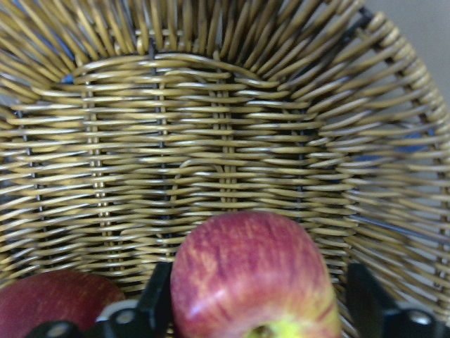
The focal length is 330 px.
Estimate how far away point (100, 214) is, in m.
0.19
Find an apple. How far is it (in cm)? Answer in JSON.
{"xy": [250, 277], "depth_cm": 10.7}
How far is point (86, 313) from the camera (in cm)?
15.3
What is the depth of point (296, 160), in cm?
18.4
